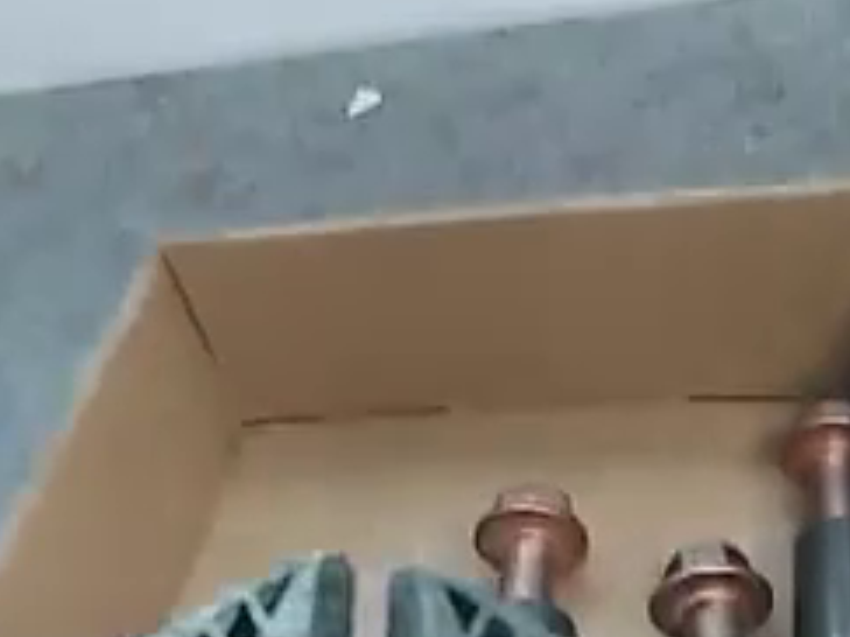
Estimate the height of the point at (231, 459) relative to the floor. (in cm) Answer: It's 0.0 centimetres up.
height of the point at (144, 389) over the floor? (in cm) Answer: Its height is 3.7 centimetres.
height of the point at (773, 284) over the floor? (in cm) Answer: Its height is 3.3 centimetres.
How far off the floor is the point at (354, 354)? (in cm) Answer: It's 2.1 centimetres up.
